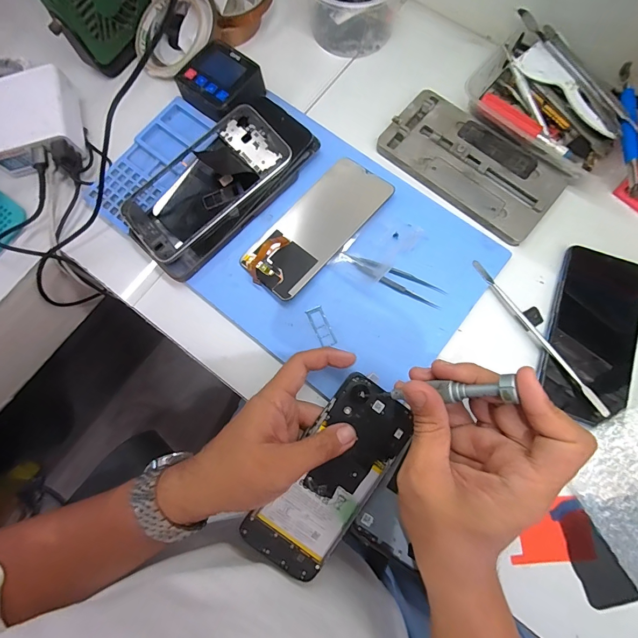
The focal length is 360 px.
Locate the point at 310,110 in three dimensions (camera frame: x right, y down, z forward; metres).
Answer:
(-0.009, -0.232, 0.404)

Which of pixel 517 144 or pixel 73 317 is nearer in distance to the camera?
pixel 517 144

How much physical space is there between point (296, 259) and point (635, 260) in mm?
324

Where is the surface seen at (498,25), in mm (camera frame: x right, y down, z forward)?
(204, -334, 415)

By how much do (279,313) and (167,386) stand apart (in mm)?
960

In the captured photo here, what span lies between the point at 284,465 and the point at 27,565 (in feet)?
0.689

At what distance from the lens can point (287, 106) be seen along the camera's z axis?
1.302 ft

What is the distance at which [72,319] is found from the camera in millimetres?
454

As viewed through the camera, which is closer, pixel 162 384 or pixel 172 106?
pixel 172 106

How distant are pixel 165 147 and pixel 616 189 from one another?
47.1 cm

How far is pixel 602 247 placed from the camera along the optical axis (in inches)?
13.97

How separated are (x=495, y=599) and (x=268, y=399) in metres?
0.194

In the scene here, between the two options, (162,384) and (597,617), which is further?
(162,384)

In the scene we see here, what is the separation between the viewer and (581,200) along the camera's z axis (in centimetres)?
36.5

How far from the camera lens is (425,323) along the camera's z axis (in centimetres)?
34.0

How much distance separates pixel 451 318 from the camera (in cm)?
34.1

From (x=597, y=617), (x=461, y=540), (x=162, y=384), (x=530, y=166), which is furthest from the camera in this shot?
(x=162, y=384)

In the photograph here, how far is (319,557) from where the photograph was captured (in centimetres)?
29.0

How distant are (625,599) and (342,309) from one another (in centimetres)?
32.4

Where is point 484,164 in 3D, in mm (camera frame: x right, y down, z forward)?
(167, -156, 368)

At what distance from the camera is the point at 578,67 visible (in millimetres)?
359

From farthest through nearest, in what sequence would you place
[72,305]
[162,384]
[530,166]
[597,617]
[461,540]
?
[162,384], [72,305], [530,166], [597,617], [461,540]

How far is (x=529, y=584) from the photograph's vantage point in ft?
0.962
